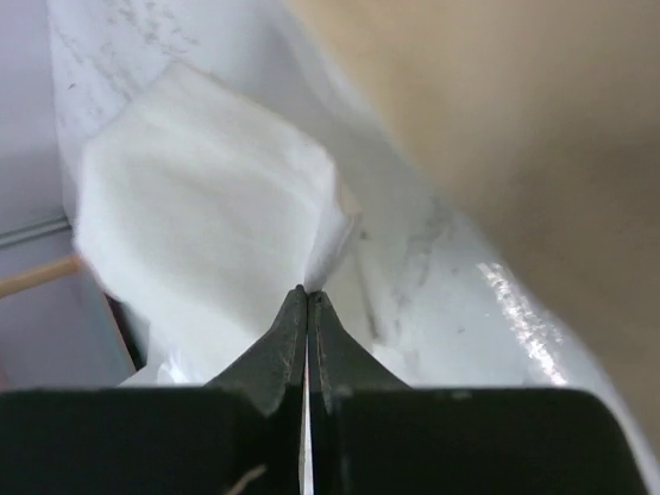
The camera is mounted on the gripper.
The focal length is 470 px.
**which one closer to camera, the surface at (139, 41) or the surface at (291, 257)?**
surface at (291, 257)

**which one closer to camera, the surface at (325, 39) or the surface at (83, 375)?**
surface at (325, 39)

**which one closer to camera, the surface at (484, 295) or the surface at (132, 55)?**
surface at (484, 295)

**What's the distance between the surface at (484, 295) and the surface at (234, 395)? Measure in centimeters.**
12.2

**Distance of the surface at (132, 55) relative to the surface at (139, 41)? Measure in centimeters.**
2.2

